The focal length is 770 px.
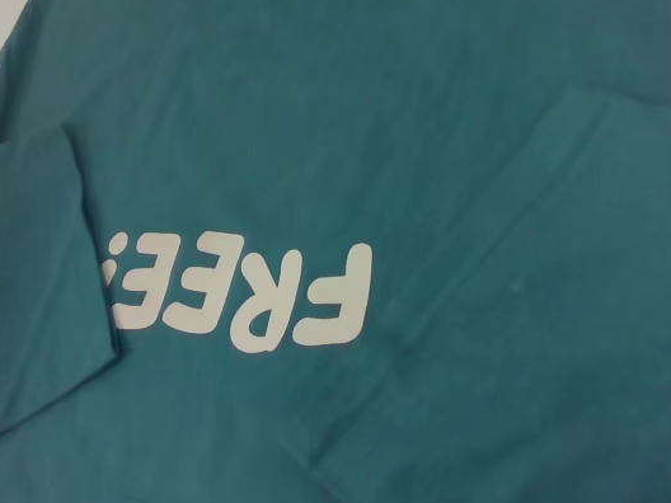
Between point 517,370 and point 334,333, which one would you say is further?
point 334,333

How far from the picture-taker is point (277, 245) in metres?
0.37

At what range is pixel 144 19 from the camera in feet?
1.69

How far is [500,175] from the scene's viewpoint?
32.5 centimetres

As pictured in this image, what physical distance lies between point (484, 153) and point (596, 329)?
3.75 inches

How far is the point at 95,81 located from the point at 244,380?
0.873 ft

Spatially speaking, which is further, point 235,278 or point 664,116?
point 235,278

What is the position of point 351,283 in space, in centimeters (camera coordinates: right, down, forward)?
(0.7, 1.4, 33.8)

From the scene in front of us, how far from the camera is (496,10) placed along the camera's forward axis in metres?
0.37

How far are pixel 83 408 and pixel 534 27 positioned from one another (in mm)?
281

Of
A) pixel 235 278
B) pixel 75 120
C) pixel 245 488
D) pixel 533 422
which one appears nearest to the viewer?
pixel 533 422

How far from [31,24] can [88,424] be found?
35.0cm

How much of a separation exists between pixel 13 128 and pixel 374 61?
0.28m

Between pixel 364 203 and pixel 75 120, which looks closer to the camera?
pixel 364 203

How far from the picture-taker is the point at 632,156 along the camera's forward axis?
11.84 inches

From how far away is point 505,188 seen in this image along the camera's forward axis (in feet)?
1.05

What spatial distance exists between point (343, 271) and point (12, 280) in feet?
0.74

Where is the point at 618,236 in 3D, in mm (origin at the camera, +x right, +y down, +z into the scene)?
(105, -5, 289)

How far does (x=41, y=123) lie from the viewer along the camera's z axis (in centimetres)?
51.7

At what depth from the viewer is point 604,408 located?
0.868ft

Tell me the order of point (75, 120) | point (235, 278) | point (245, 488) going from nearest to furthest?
1. point (245, 488)
2. point (235, 278)
3. point (75, 120)

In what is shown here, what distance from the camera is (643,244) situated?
283 mm

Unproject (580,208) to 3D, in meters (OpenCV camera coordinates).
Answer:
(0.095, -0.017, 0.301)
